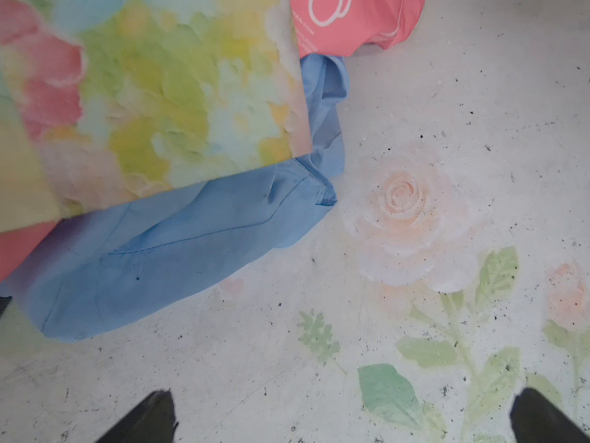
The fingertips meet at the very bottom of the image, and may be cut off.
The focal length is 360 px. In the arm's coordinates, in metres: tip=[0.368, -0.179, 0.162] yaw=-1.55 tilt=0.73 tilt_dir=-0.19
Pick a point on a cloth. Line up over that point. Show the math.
Cloth: pixel (79, 265)
Where the gripper would land: (301, 352)
Error right in the image ≈ -0.100 m
Error up in the image ≈ 0.043 m
Image right, in the arm's axes = (cos(yaw), sin(yaw)) = (cos(-1.55), sin(-1.55)) = (0.021, -1.000)
Image up, in the arm's axes = (-sin(yaw), cos(yaw)) = (1.000, 0.021)
Move = error right × image right + error up × image up = -0.100 × (0.021, -1.000) + 0.043 × (1.000, 0.021) = (0.041, 0.101) m
Goal = tip + move = (0.368, -0.179) + (0.041, 0.101) = (0.409, -0.078) m
Length of the move = √(0.041² + 0.101²) = 0.109 m
Already lined up (within 0.02 m)? 0.109 ≥ 0.02, so no
